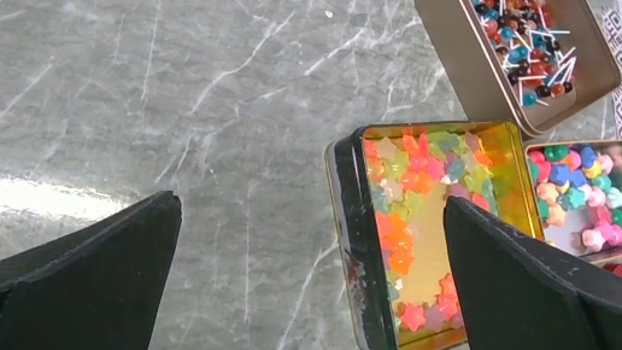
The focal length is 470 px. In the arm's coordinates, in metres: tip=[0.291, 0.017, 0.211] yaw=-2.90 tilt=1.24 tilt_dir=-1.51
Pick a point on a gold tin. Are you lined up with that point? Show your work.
Gold tin: at (485, 92)
Going straight down, the gripper lands at: (188, 255)
Gap right in the picture ≈ 0.249 m
Gap up in the picture ≈ 0.159 m
Picture right, in the arm's axes = (cos(yaw), sin(yaw)) = (cos(-2.90), sin(-2.90)) = (-0.971, -0.239)
Picture up, in the arm's axes = (-sin(yaw), cos(yaw)) = (0.239, -0.971)
Move = gap right × picture right + gap up × picture up = 0.249 × (-0.971, -0.239) + 0.159 × (0.239, -0.971) = (-0.204, -0.214) m
New position = tip + move = (0.291, 0.017) + (-0.204, -0.214) = (0.087, -0.197) m
Length of the move = √((-0.204)² + (-0.214)²) = 0.296 m
Lined up (within 0.02 m)? 0.296 ≥ 0.02, so no
